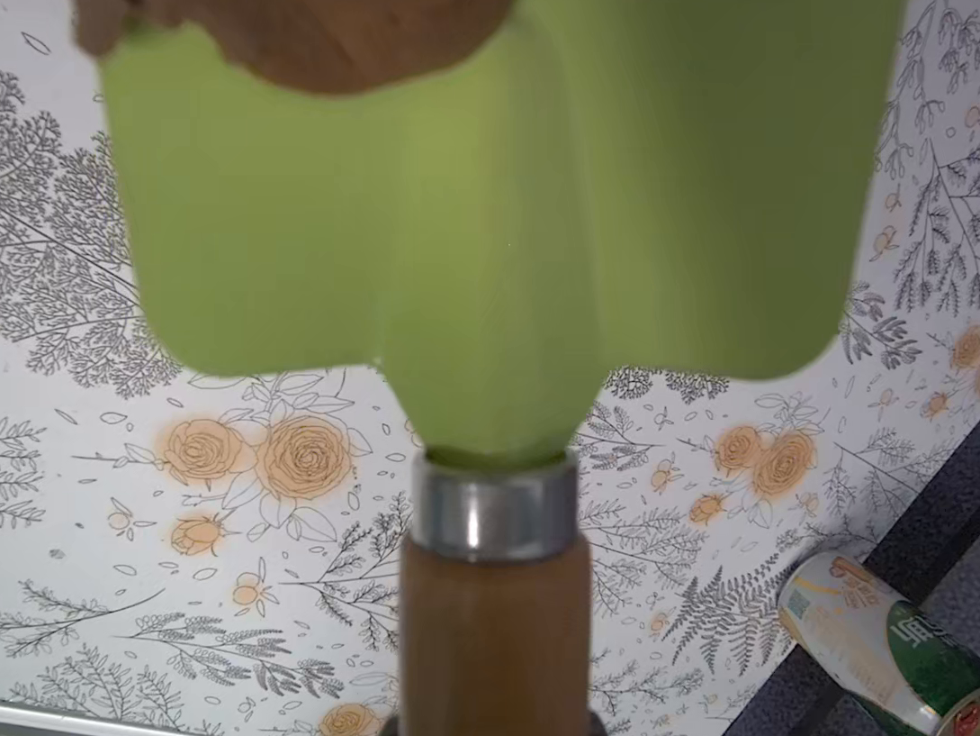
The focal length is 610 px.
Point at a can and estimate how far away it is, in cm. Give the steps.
Position in the image: (894, 654)
Edge pixels: (855, 698), (923, 613)
Apparent size = √((923 - 855)² + (698 - 613)²) = 109 px
Actual size ≈ 6.1 cm
Depth = focal length × actual size / apparent size = 610 × 6.1 / 109 = 34.1 cm
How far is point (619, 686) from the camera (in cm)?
40.4
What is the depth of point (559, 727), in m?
0.071
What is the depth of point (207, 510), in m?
0.257
